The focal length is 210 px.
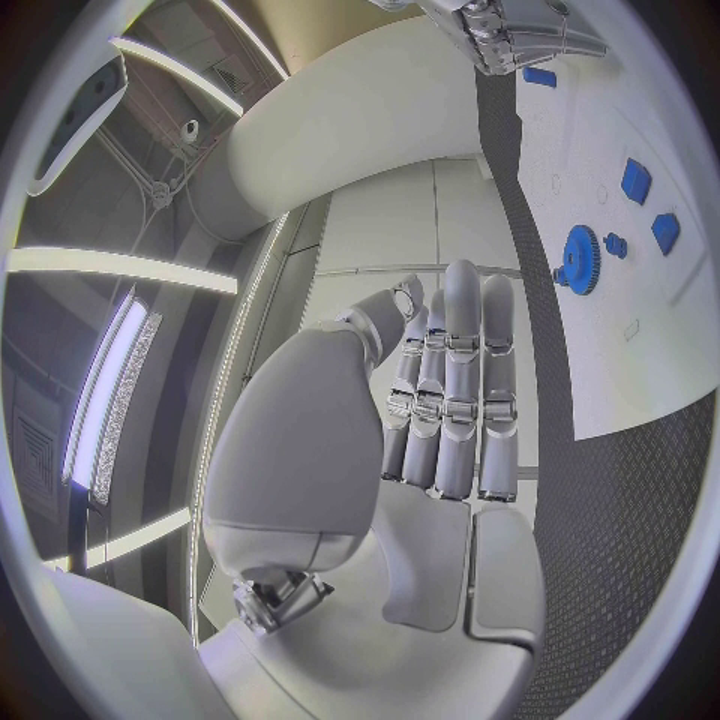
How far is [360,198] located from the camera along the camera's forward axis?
1.407 metres

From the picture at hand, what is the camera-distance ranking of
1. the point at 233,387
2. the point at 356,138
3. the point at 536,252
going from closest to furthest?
the point at 536,252 < the point at 356,138 < the point at 233,387

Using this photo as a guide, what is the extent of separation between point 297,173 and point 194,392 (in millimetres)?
1489

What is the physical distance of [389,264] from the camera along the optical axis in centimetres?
114.5

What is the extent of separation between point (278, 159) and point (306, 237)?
67.7 cm

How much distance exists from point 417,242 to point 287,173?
0.967m

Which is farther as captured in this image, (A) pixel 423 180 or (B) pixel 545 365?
(A) pixel 423 180

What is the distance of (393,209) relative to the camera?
4.131 ft

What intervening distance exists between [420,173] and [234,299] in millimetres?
1630

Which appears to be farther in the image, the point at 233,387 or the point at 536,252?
the point at 233,387

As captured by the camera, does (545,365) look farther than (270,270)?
No

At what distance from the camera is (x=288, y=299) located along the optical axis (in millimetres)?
1520

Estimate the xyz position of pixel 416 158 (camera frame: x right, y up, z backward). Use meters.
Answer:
(0.331, 1.025, -1.017)

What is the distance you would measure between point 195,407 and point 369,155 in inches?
71.87

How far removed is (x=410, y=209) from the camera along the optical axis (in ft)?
3.970

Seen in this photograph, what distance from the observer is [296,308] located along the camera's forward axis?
145.8 cm

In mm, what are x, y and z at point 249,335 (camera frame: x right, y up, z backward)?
(-885, 169, -1445)

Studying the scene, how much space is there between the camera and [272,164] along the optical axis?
1.056m

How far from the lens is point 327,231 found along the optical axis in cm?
141.9

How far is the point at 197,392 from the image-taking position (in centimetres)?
122.9

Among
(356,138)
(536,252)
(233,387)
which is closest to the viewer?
(536,252)

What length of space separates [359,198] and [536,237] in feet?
4.860

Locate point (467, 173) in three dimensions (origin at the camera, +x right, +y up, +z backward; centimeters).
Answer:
(76.7, 111.9, -115.2)
